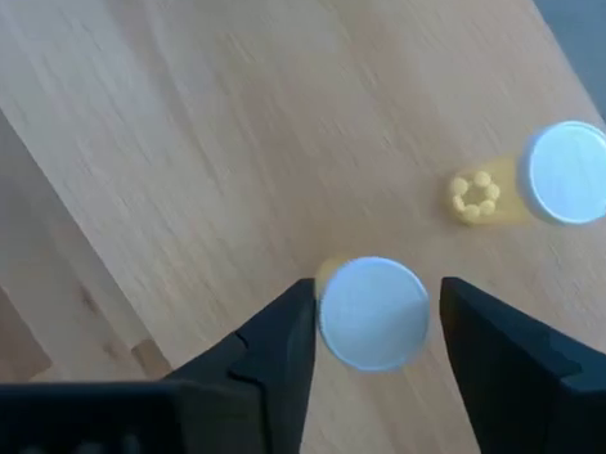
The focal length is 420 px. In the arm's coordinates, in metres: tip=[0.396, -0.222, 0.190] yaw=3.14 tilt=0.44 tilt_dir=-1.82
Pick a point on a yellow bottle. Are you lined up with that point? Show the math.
Yellow bottle: at (372, 313)
Where the gripper would land: (385, 294)
Offset right in the image ≈ -0.005 m
Offset up in the image ≈ -0.003 m
Image right, in the arm's axes = (cos(yaw), sin(yaw)) = (cos(3.14), sin(3.14)) = (-1.000, 0.002)
Image up, in the arm's axes = (-sin(yaw), cos(yaw)) = (-0.002, -1.000)
Move = offset right × image right + offset up × image up = -0.005 × (-1.000, 0.002) + (-0.003) × (-0.002, -1.000) = (0.005, 0.003) m
New position = tip + move = (0.396, -0.222) + (0.005, 0.003) = (0.401, -0.219) m
Length of the move = √(0.005² + 0.003²) = 0.006 m
Lined up (within 0.02 m)? 0.006 < 0.02, so yes
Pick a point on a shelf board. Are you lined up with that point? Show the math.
Shelf board: at (157, 133)
Where the gripper would land: (385, 294)
Offset right in the image ≈ -0.073 m
Offset up in the image ≈ 0.054 m
Image right, in the arm's axes = (cos(yaw), sin(yaw)) = (cos(3.14), sin(3.14)) = (-1.000, 0.002)
Image up, in the arm's axes = (-sin(yaw), cos(yaw)) = (-0.002, -1.000)
Move = offset right × image right + offset up × image up = -0.073 × (-1.000, 0.002) + 0.054 × (-0.002, -1.000) = (0.073, -0.054) m
New position = tip + move = (0.396, -0.222) + (0.073, -0.054) = (0.469, -0.276) m
Length of the move = √(0.073² + (-0.054)²) = 0.091 m
Lined up (within 0.02 m)? 0.091 ≥ 0.02, so no
